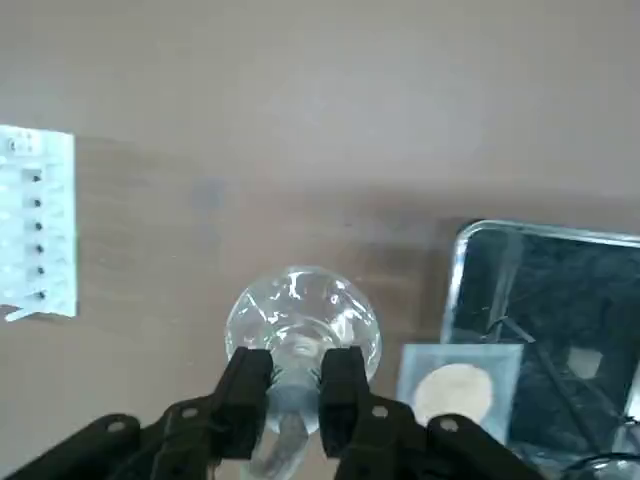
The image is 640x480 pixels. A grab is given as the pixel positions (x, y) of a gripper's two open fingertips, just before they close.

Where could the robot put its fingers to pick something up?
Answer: [[483, 192], [498, 253]]

